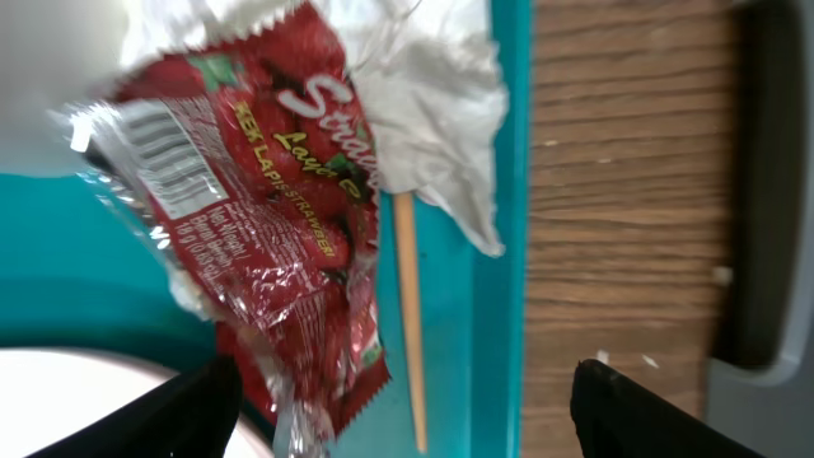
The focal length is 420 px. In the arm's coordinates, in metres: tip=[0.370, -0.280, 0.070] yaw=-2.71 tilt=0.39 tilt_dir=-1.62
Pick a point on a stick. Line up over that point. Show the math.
Stick: at (405, 218)
Spot straight below the gripper: (381, 315)
Offset right in the image ≈ 0.010 m
Offset up in the image ≈ 0.032 m
Image right, in the arm's axes = (cos(yaw), sin(yaw)) = (cos(-2.71), sin(-2.71)) = (-0.908, -0.418)
Image up, in the arm's axes = (-sin(yaw), cos(yaw)) = (0.418, -0.908)
Move = offset right * image right + offset up * image up = 0.010 * (-0.908, -0.418) + 0.032 * (0.418, -0.908) = (0.004, -0.033) m
Target = tip + move = (0.370, -0.280) + (0.004, -0.033) = (0.374, -0.313) m
Distance to move = sqrt(0.004^2 + (-0.033)^2) = 0.033 m
Lined up to begin with (within 0.02 m)? 0.033 >= 0.02, so no
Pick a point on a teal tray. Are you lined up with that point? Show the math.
Teal tray: at (85, 299)
Spot straight below the gripper: (381, 315)
Offset right in the image ≈ -0.100 m
Offset up in the image ≈ 0.002 m
Image right, in the arm's axes = (cos(yaw), sin(yaw)) = (cos(-2.71), sin(-2.71)) = (-0.908, -0.418)
Image up, in the arm's axes = (-sin(yaw), cos(yaw)) = (0.418, -0.908)
Move = offset right * image right + offset up * image up = -0.100 * (-0.908, -0.418) + 0.002 * (0.418, -0.908) = (0.092, 0.040) m
Target = tip + move = (0.370, -0.280) + (0.092, 0.040) = (0.462, -0.240) m
Distance to move = sqrt(0.092^2 + 0.040^2) = 0.100 m
Lined up (within 0.02 m)? 0.100 >= 0.02, so no
